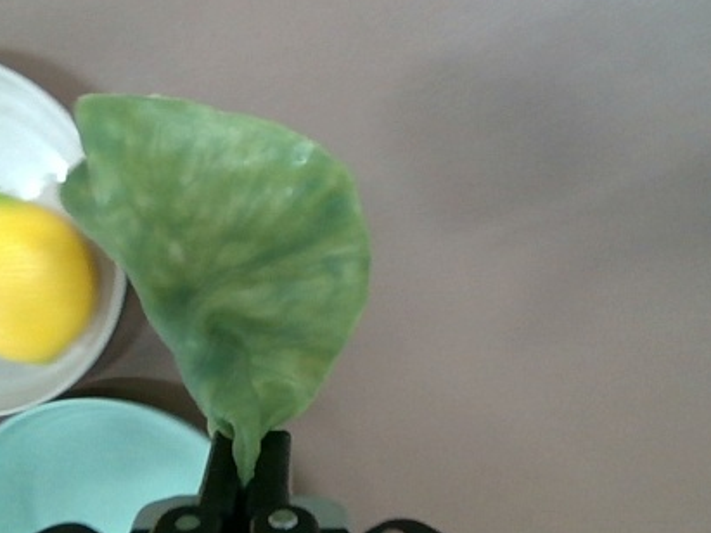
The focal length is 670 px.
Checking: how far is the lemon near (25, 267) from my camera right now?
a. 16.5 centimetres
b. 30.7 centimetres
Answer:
b
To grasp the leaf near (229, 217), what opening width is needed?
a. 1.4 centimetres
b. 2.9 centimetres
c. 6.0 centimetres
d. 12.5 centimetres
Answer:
c
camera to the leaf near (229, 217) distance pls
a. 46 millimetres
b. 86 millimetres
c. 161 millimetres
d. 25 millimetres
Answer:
c
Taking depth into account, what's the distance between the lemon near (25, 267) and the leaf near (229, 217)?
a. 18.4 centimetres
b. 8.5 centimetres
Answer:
a
